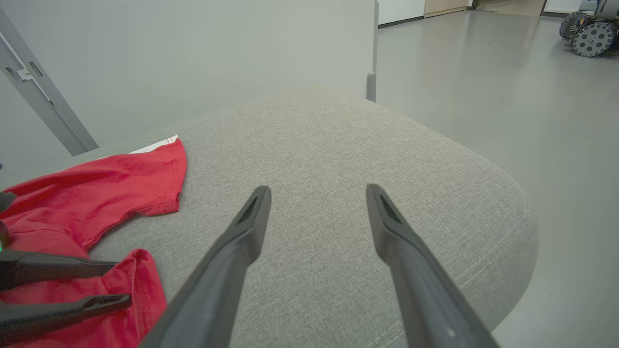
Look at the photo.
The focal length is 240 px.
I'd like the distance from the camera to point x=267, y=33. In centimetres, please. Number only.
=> 71.7
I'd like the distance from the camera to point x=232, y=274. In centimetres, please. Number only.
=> 6.7
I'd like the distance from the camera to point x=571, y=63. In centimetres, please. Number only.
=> 149.5
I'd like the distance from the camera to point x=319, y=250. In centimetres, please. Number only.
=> 21.0
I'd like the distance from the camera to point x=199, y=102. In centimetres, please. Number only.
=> 73.4
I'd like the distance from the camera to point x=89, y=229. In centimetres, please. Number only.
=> 23.1
